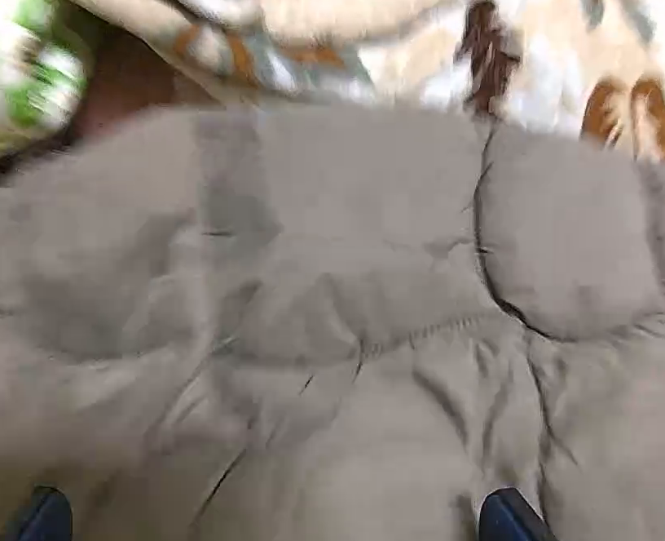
am i right that pixel (54,0) is further from camera than pixel (295,215)
(Y/N)
Answer:
Y
am i right that pixel (653,481) is further from camera than pixel (614,372)
(Y/N)
Answer:
N
am i right that pixel (530,524) is further from camera than pixel (138,294)
(Y/N)
Answer:
N
Estimate how far from the lens pixel (517,206) is.
Answer:
Approximately 16.4 cm.
Taking depth into account, what's the distance between pixel (530,524) and pixel (653,481)?
Answer:
5.5 cm or so.
